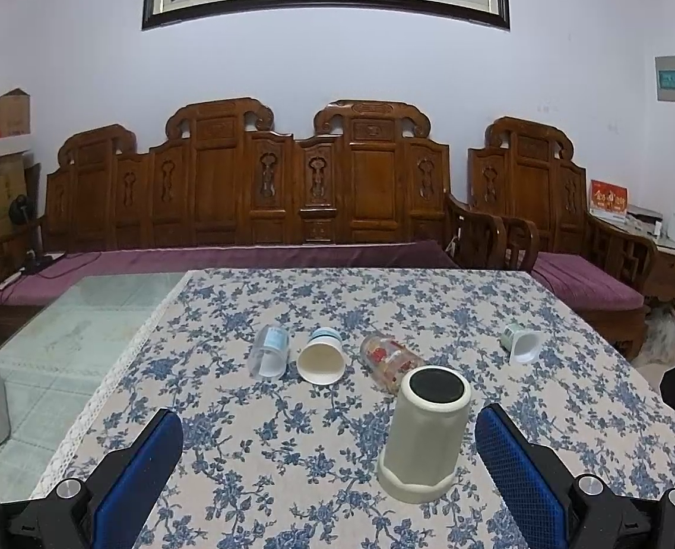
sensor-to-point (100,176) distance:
154.9 cm
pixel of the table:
(236,498)
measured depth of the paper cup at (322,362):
52.4 cm
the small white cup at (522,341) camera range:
56.8 cm
